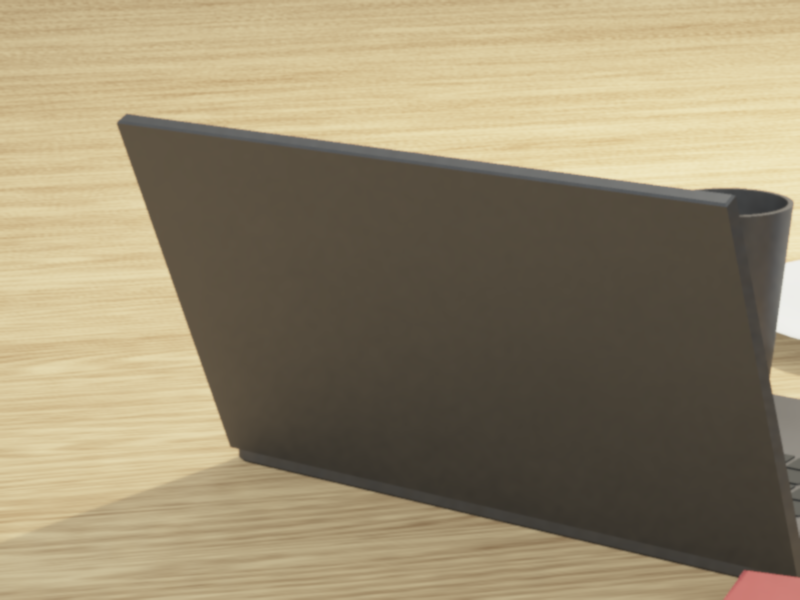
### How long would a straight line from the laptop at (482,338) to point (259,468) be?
Roughly 7.7 in.

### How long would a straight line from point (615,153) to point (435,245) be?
Roughly 35.3 in.

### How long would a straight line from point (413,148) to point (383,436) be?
Roughly 32.7 in.

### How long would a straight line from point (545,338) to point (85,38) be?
Roughly 61.1 in.

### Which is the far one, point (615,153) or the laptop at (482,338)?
Point (615,153).

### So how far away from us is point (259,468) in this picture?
Roughly 47.1 in.

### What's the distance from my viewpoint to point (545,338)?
Roughly 40.4 in.

